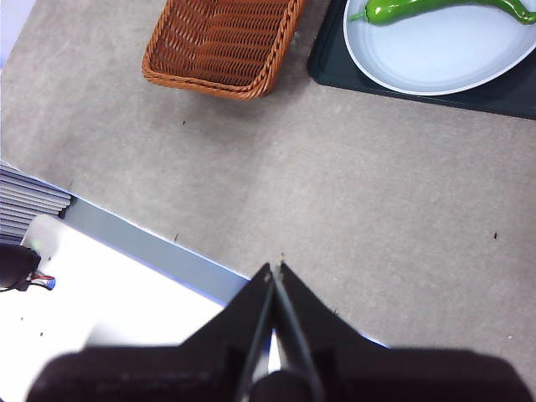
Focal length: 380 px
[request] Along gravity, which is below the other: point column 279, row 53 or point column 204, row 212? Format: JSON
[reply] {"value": "point column 204, row 212"}
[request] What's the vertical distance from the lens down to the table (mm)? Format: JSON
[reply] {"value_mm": 383}
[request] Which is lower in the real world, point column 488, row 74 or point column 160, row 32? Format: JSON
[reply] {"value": "point column 488, row 74"}
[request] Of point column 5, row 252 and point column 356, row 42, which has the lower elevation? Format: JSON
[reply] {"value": "point column 356, row 42"}
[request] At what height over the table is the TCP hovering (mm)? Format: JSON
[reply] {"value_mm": 266}
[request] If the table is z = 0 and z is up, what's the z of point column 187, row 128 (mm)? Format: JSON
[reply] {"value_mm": 0}
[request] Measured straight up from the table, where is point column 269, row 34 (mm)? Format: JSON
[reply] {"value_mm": 16}
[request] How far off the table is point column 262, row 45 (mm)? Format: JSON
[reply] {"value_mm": 15}
